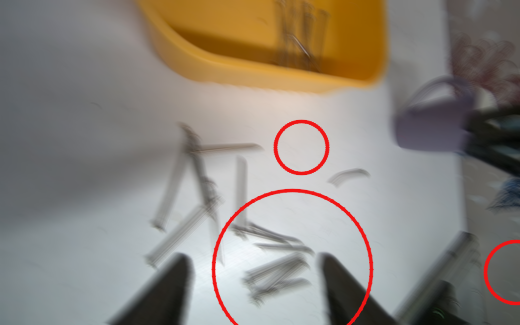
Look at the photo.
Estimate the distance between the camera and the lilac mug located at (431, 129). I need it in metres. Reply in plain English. The lilac mug located at (431, 129) sits about 0.274 m away.
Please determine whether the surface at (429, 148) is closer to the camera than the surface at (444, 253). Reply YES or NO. YES
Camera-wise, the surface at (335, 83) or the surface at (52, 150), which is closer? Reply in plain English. It looks like the surface at (52, 150) is nearer.
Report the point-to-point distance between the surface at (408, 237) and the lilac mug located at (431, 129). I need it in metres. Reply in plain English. It's about 0.201 m.
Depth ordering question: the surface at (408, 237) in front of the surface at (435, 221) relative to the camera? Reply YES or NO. YES
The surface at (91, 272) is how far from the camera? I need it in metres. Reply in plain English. Close to 0.132 m.
